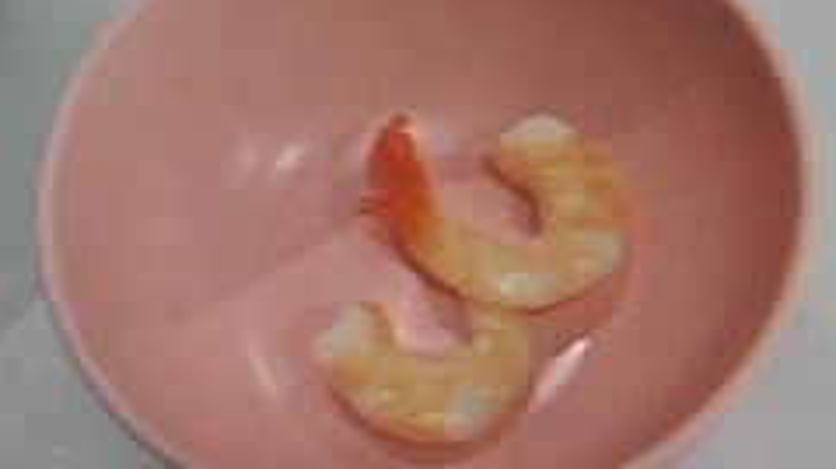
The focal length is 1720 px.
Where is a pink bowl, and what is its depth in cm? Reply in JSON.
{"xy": [466, 5], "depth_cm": 34.1}
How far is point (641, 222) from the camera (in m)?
0.34
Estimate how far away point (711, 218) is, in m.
0.32
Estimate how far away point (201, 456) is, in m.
0.29
